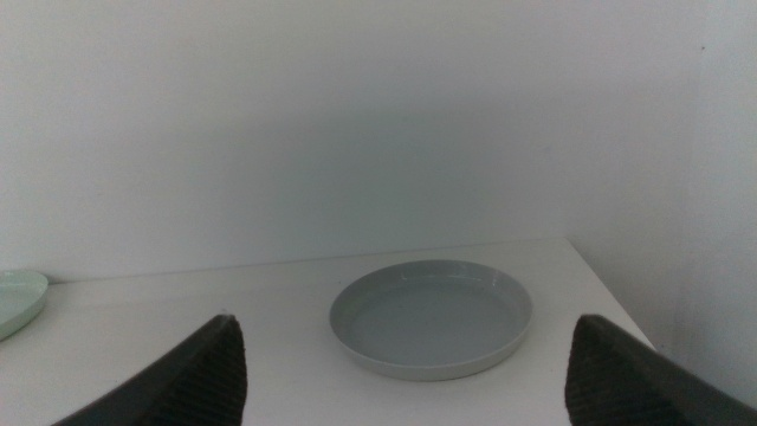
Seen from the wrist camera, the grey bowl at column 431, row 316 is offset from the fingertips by 4.5 cm to the right.
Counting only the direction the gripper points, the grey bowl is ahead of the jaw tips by 34.6 cm.
